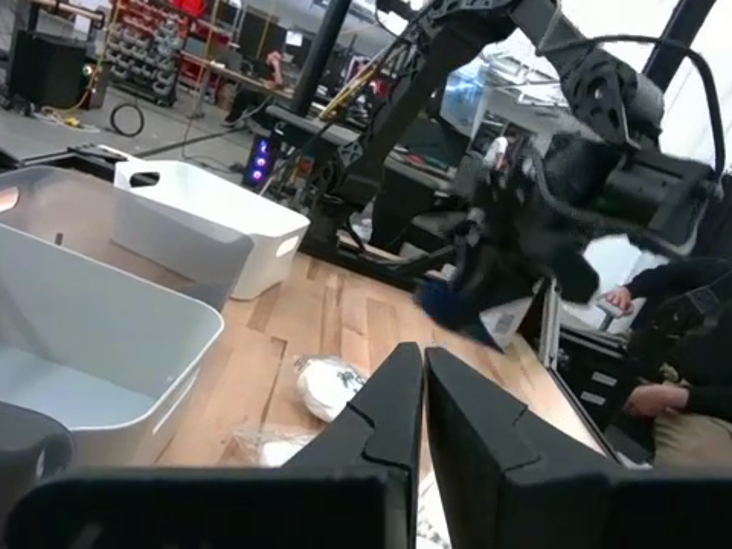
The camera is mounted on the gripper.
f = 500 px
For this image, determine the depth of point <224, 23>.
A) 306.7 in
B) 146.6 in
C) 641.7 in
B
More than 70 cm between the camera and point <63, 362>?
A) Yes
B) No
B
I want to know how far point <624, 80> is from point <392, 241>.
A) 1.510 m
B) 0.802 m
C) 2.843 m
B
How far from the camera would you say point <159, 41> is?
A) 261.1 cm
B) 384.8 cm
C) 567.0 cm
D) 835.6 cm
B
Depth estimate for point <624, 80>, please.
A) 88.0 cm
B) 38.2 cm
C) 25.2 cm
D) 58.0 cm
B
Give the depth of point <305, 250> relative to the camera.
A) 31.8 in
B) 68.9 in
A
